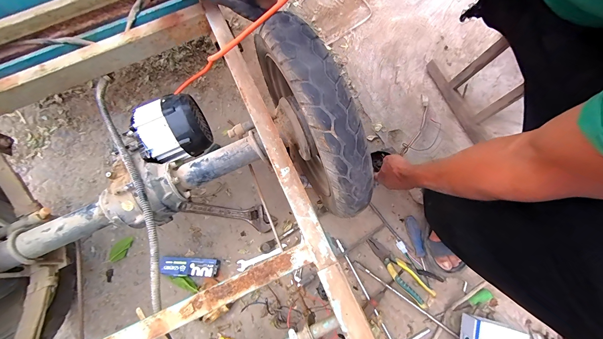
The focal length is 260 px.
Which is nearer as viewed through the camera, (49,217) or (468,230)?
(468,230)

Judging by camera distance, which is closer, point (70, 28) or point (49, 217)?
point (49, 217)

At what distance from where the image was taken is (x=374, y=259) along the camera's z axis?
0.684 m

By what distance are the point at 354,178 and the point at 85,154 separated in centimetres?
85.5

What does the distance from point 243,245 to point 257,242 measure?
0.038 metres

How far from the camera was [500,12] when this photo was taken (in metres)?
0.341

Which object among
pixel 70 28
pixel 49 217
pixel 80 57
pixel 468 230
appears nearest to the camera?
pixel 468 230

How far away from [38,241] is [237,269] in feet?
1.323

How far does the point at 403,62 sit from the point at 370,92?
124 mm

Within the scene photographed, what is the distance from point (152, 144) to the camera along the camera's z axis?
20.69 inches

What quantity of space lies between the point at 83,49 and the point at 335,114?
19.87 inches

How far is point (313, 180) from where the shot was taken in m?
0.658

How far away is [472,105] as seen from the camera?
2.308ft

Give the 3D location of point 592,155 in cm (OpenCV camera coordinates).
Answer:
(24.9, -1.2, 22.3)

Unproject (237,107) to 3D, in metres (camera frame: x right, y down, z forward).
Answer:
(-0.202, -0.197, 0.829)

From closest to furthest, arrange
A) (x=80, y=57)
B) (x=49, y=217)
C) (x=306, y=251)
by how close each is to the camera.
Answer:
(x=306, y=251) < (x=80, y=57) < (x=49, y=217)

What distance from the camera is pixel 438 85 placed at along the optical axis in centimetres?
71.8

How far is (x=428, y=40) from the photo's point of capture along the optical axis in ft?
2.550

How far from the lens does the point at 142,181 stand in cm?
48.4

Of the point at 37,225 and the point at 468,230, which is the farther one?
the point at 37,225

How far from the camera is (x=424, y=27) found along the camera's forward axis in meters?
0.788

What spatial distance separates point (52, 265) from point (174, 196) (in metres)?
0.321

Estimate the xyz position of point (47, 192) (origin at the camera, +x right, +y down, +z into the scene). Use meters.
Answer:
(-0.765, 0.069, 0.785)
